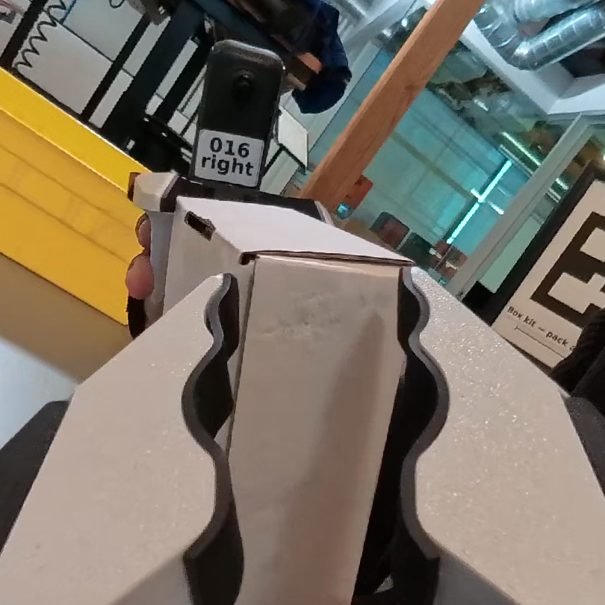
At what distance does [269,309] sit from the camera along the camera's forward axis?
154 mm

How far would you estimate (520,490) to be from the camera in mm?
76

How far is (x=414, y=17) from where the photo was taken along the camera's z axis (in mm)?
4855

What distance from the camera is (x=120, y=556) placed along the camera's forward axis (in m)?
0.069

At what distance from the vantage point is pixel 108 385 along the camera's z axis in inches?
3.77

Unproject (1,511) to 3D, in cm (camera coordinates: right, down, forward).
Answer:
(-3.7, 2.6, 7.5)

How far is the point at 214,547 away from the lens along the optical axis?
7.1cm

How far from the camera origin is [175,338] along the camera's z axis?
0.351 feet

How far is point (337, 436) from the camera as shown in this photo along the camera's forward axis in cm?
16.8

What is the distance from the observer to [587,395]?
37.1 cm
